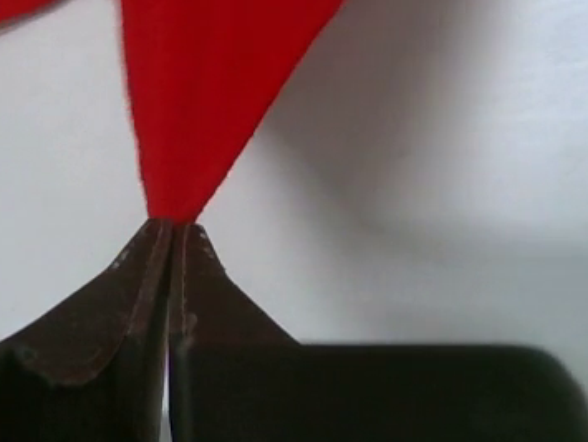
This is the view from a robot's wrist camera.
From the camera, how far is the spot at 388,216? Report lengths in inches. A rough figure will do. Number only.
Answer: 8
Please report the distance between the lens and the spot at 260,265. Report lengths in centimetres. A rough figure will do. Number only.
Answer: 24
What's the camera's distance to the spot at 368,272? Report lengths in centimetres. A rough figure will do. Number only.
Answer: 22
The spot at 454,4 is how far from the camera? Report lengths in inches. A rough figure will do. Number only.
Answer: 8
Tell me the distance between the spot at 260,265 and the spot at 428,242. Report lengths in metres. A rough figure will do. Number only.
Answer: 0.06
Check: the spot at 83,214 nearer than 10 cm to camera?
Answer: Nope
